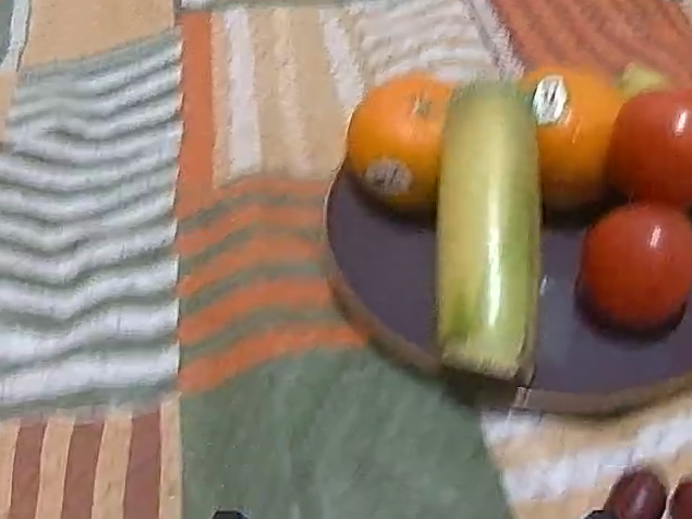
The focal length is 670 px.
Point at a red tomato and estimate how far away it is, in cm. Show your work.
Position in the image: (644, 249)
Edges: (629, 329), (649, 203)
Size in pixels = sqrt((649 - 629)^2 + (329 - 203)^2) = 128 px
Real size ≈ 4.8 cm
Distance from the camera = focal length * real size / size in pixels = 670 * 4.8 / 128 = 25.1 cm
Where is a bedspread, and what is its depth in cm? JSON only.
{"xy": [50, 327], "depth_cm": 26.5}
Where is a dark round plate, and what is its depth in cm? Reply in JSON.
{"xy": [590, 366], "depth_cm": 24.0}
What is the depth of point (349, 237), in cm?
27.3
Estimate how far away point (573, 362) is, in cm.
24.3
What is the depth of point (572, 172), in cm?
26.5
